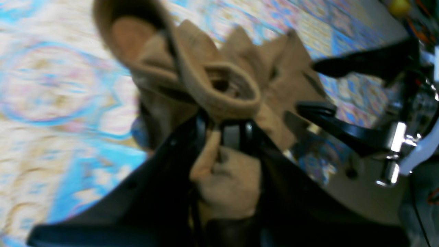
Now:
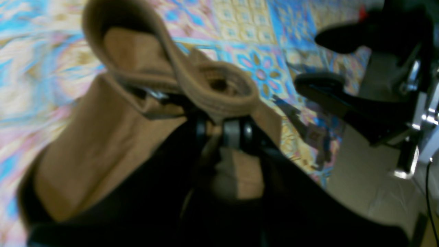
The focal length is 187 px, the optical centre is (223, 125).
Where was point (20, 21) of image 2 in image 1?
out of view
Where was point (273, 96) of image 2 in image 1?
hidden
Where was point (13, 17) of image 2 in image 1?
out of view
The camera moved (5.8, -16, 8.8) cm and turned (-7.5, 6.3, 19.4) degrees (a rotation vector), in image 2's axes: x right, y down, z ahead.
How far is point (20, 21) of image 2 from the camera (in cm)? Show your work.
Match in image 1: out of view, so can't triangulate
Estimated depth ≈ 17.6 cm
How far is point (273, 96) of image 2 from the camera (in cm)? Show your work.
Match in image 1: hidden, so can't triangulate
Estimated depth ≈ 26.8 cm
